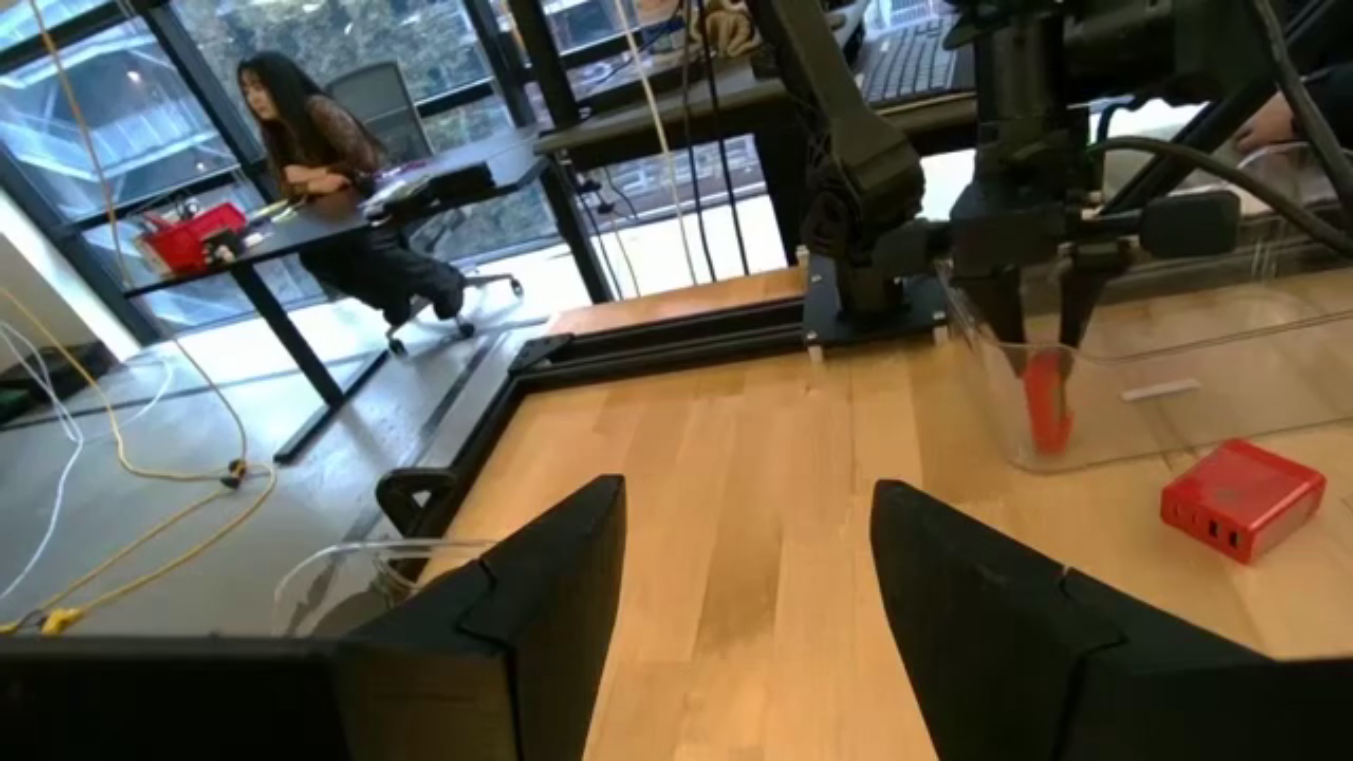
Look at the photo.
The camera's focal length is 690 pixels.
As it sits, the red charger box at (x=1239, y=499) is 2.9 cm tall.
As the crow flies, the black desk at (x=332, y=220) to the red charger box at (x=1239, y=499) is 223.7 cm.
